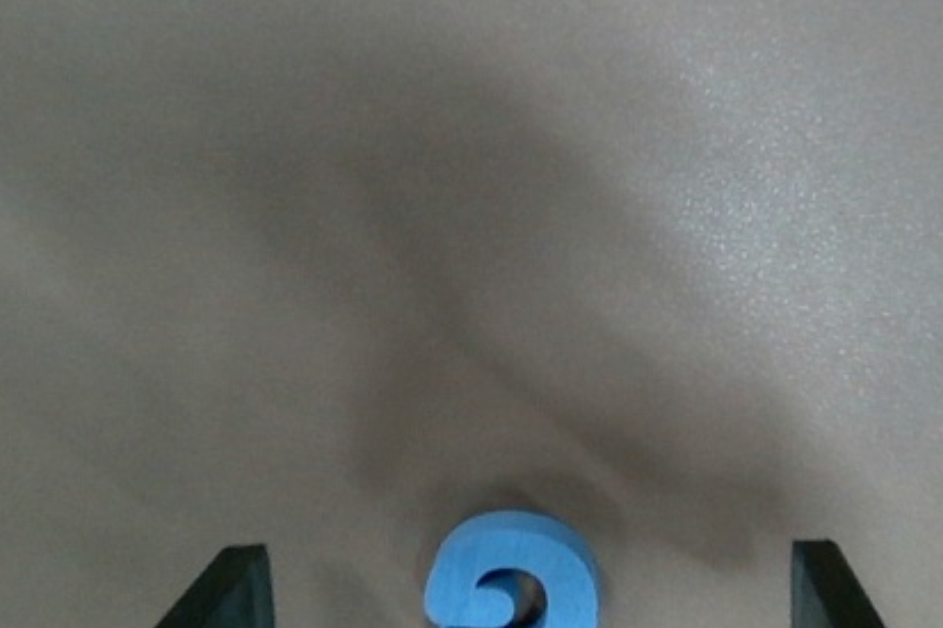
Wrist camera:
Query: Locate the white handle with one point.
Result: I don't see a white handle.
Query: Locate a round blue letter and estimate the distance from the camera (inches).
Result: (x=512, y=601), 6 inches
